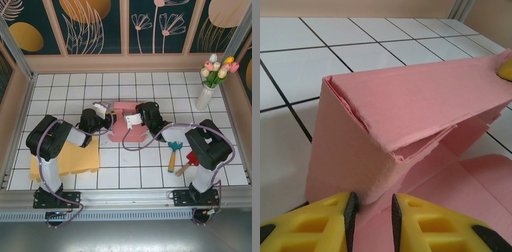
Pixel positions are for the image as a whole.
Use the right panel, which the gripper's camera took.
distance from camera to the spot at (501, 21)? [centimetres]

61 centimetres.

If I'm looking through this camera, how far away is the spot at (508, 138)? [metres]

0.28 metres.

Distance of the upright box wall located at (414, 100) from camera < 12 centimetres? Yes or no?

Yes.

